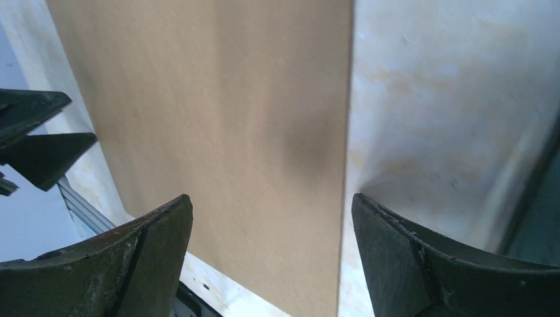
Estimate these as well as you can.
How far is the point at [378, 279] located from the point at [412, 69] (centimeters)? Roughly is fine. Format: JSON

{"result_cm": 8}

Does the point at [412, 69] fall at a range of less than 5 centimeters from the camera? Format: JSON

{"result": false}

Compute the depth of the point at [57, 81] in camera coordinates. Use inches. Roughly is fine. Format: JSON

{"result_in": 13}

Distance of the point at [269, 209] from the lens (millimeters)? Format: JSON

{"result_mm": 196}

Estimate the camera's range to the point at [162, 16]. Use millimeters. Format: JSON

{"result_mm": 180}

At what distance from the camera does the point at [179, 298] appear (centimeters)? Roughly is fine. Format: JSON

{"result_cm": 37}

